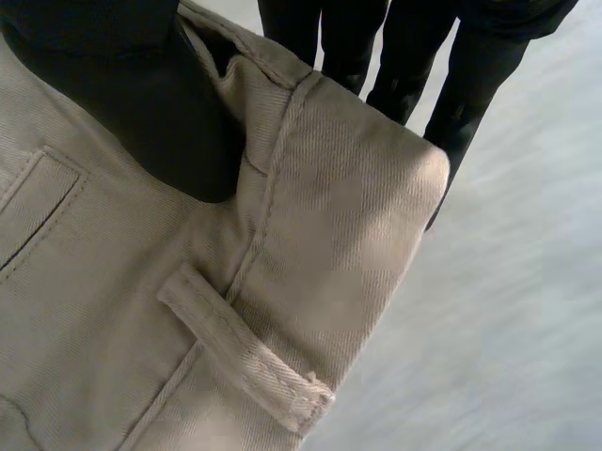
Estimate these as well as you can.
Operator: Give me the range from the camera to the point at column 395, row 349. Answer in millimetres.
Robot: 509 mm
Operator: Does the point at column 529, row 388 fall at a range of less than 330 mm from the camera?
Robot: No
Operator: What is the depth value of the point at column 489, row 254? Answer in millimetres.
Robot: 519 mm
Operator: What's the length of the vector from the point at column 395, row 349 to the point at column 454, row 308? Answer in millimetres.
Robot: 100 mm
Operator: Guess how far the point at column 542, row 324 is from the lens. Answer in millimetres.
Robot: 499 mm
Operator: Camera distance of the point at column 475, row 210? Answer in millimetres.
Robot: 530 mm
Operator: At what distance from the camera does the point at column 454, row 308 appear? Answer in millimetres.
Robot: 512 mm
